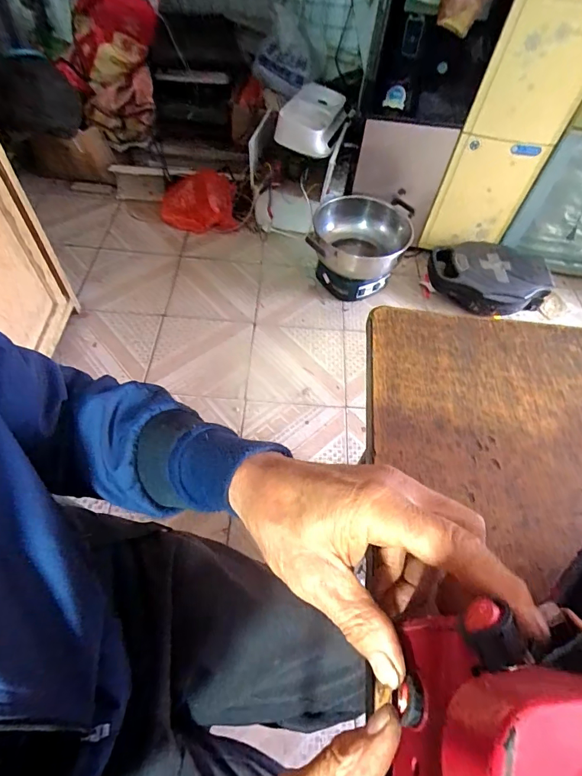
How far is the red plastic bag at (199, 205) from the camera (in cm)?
166.1
